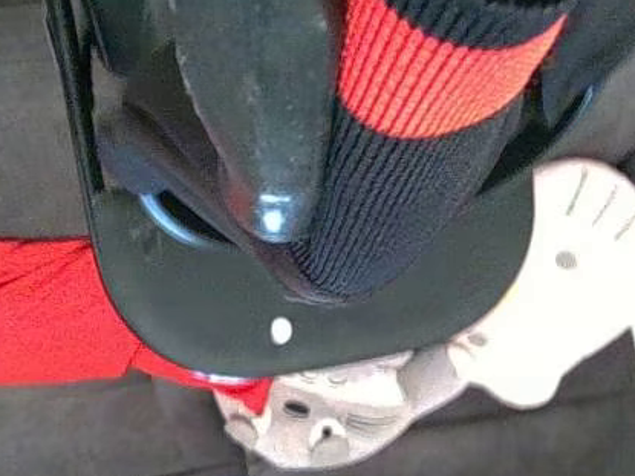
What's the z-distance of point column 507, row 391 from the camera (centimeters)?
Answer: About 108.2 cm
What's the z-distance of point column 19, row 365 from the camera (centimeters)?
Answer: About 88.9 cm
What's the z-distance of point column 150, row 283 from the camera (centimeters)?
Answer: About 53.9 cm
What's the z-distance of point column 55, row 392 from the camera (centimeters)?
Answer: About 99.8 cm
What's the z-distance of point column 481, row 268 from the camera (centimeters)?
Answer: About 60.5 cm
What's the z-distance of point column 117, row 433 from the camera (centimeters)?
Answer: About 102.3 cm
